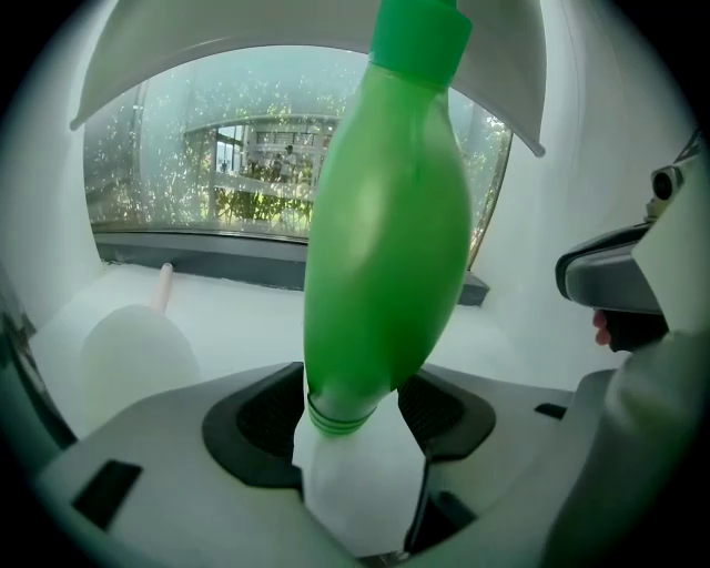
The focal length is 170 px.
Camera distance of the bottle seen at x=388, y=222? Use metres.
Approximately 0.035 m.
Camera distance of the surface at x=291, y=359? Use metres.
Approximately 0.161 m.
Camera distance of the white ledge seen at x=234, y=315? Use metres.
Approximately 0.189 m.
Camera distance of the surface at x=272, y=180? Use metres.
Approximately 0.291 m.
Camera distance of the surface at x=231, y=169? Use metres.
Approximately 0.279 m.
